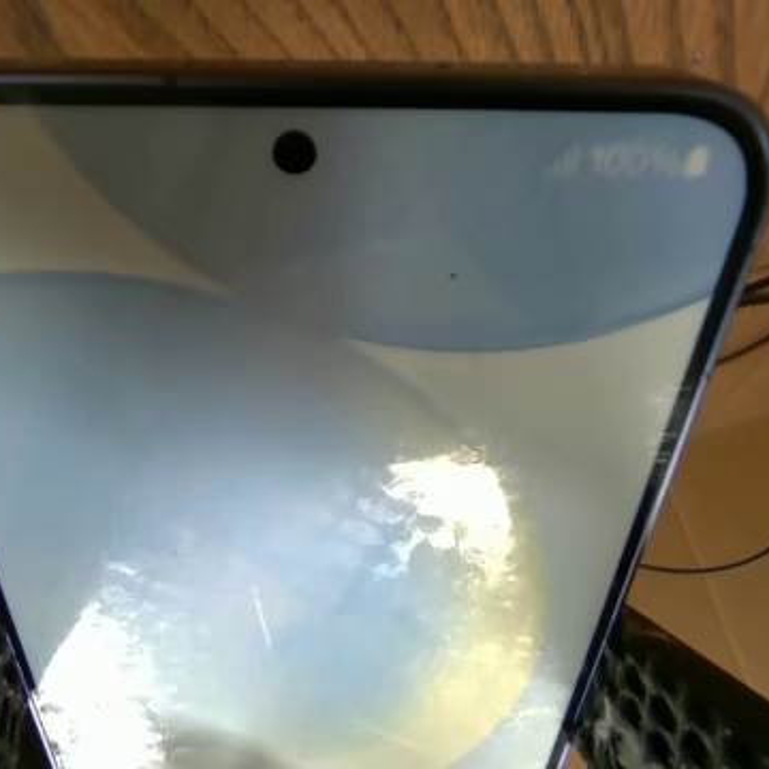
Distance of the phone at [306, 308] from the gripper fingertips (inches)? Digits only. 2.1
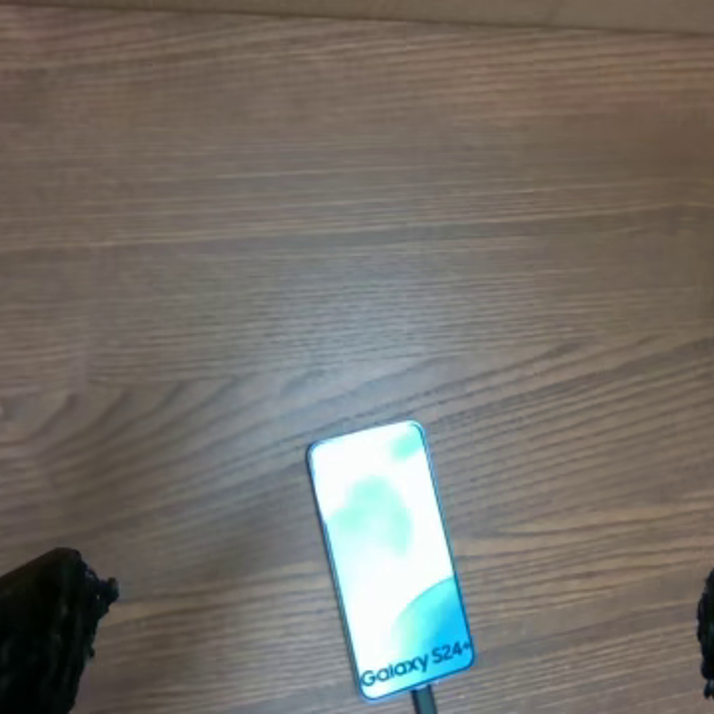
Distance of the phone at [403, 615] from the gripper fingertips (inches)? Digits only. 12.8
